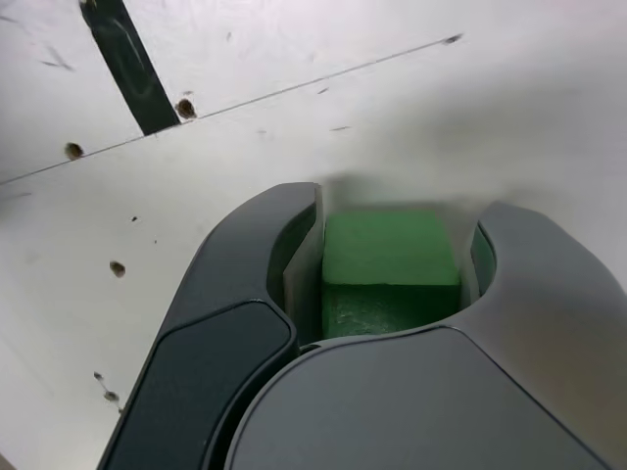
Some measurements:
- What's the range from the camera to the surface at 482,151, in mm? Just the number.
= 152
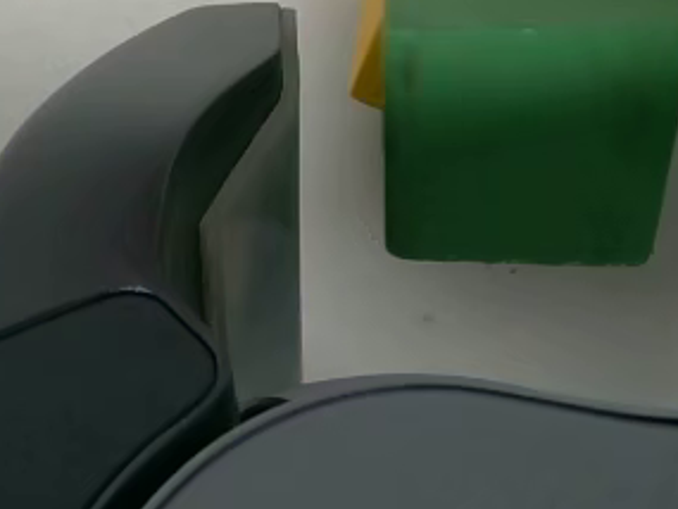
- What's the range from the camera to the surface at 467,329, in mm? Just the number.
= 263
